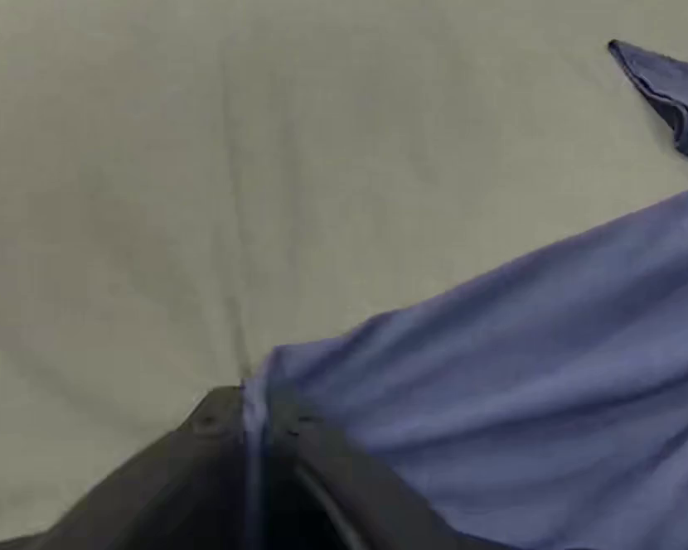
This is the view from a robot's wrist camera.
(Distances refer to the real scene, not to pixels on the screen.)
how far apart the spot at (x=338, y=113) and the spot at (x=487, y=325)
Reply in plain English.
=> roughly 11.0 cm
how far apart the spot at (x=368, y=172) and the spot at (x=247, y=47)
Reply in plain English.
=> roughly 10.3 cm
how far apart the spot at (x=220, y=319) and the spot at (x=47, y=418)
Reply in plain English.
=> roughly 6.0 cm
Tell which is farther away: the spot at (x=368, y=172) or the spot at (x=47, y=418). Reply in plain English.
=> The spot at (x=368, y=172).
In terms of distance from the camera, by what margin does the spot at (x=247, y=47) exceed the spot at (x=86, y=338)? Reply in plain English.
=> That's about 8.9 cm.
From this vantage point, how far off is the spot at (x=220, y=319)? Reply in plain English.
=> About 14.0 cm.
Give the depth of the spot at (x=487, y=325) relative to the camera. Reply in plain English.
=> Roughly 14.4 cm from the viewpoint.
The spot at (x=338, y=113) closer than 10 cm to the lens? (yes/no)
=> no
